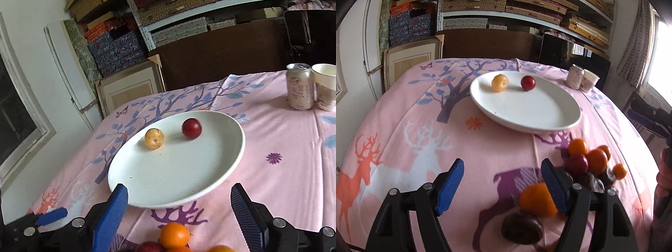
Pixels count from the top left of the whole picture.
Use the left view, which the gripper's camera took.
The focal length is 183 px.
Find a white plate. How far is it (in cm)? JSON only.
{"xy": [178, 180], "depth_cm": 29.6}
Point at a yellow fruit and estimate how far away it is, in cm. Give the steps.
Pixel: (154, 138)
Opposite edges: (154, 128), (154, 149)
Size in pixels = 149 − 128 = 21 px
Actual size ≈ 4.3 cm
Distance = focal length × actual size / size in pixels = 183 × 4.3 / 21 = 37.5 cm
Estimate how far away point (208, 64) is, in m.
1.097
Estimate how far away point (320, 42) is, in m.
0.674
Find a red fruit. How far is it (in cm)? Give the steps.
Pixel: (191, 128)
Opposite edges: (185, 120), (198, 136)
Size in pixels = √((198 − 185)² + (136 − 120)²) = 21 px
Actual size ≈ 4.1 cm
Distance = focal length × actual size / size in pixels = 183 × 4.1 / 21 = 35.7 cm
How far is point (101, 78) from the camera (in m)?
1.559
